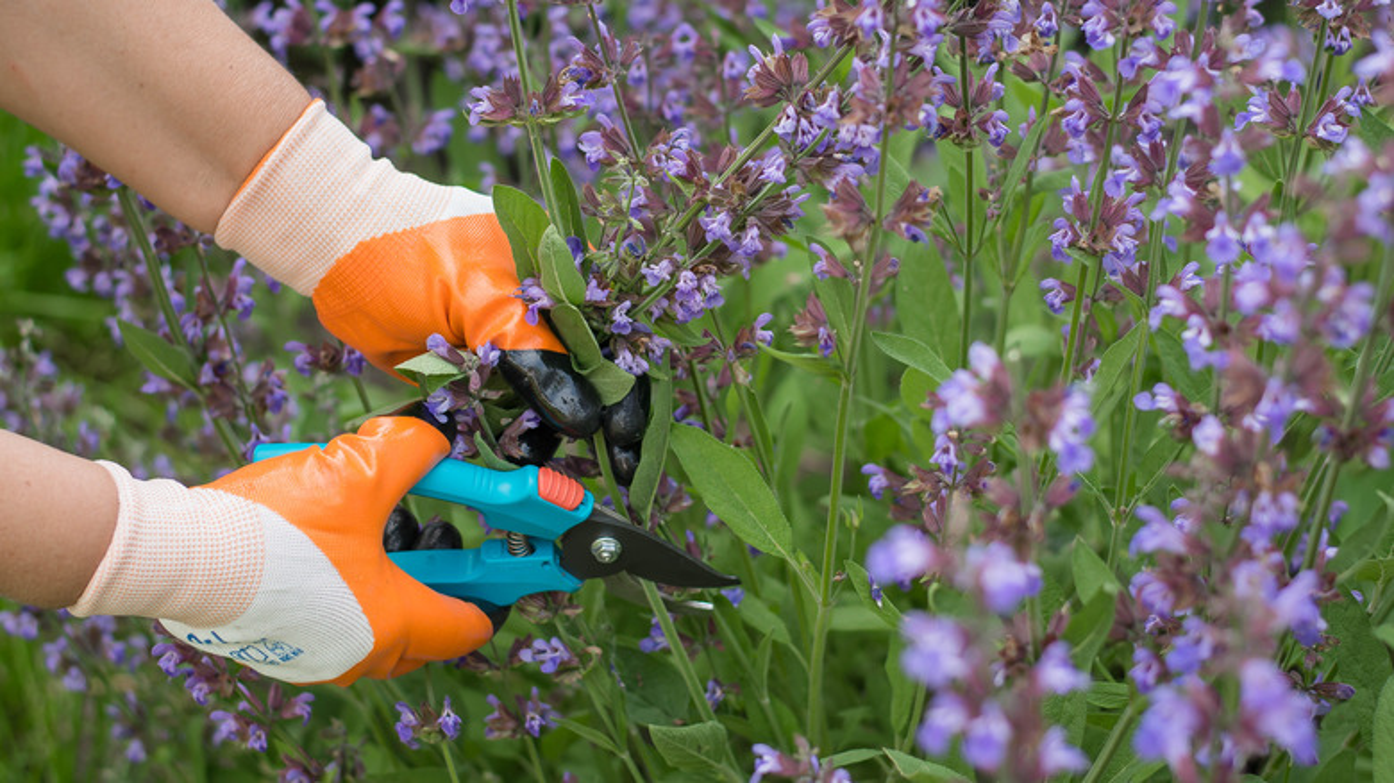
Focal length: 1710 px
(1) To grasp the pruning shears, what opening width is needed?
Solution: 2.2 inches
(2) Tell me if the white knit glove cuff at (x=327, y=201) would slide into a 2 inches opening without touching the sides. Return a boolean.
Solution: false
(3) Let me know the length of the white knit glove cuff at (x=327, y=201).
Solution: 4.6 inches
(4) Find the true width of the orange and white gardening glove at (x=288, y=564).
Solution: 3.5 inches
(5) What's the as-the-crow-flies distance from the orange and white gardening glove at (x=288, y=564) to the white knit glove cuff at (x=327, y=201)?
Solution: 6.7 inches
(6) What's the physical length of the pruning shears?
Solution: 7.8 inches
